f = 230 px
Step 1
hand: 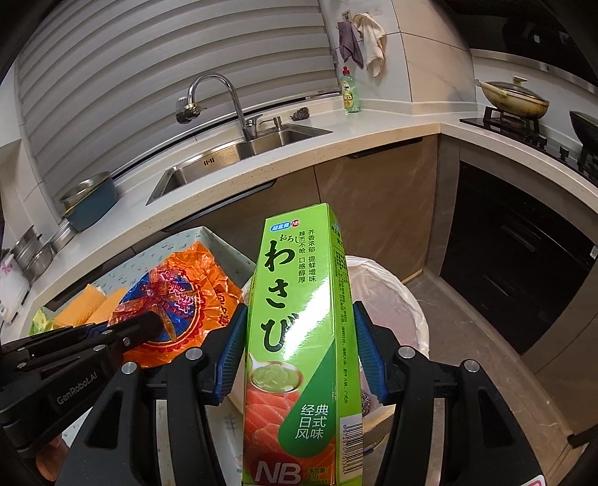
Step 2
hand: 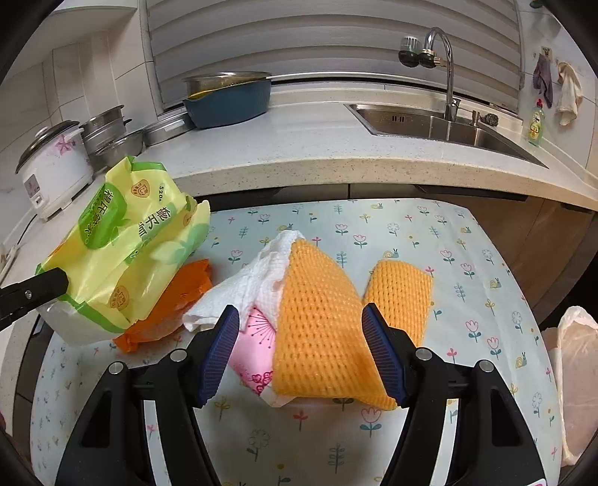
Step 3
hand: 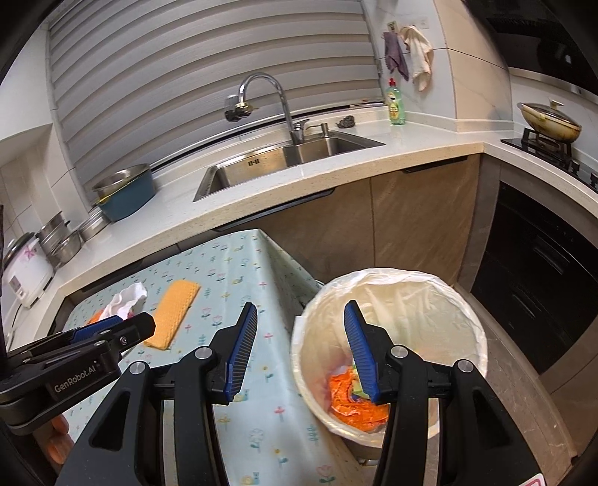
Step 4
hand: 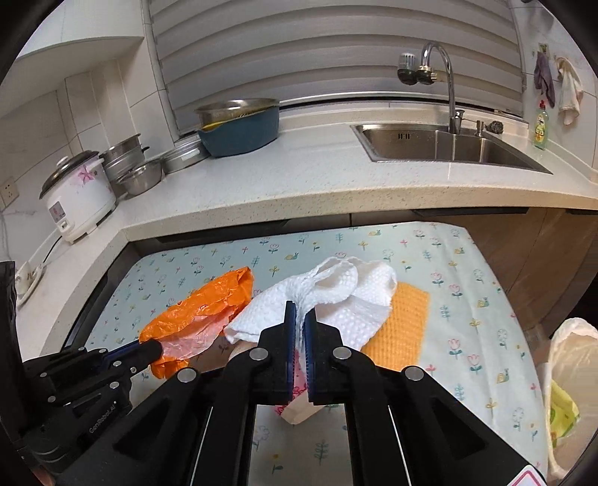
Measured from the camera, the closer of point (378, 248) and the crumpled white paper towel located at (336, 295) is the crumpled white paper towel located at (336, 295).
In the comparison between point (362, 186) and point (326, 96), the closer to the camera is point (362, 186).
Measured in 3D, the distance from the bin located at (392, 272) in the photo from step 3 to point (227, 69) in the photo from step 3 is 1031 millimetres.
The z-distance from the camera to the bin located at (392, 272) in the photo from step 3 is 327 millimetres.
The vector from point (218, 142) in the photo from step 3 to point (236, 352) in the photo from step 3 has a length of 1063 millimetres.
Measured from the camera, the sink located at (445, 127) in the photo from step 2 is 622 millimetres away.
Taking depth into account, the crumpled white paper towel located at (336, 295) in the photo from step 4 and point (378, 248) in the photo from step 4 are 216 millimetres apart.
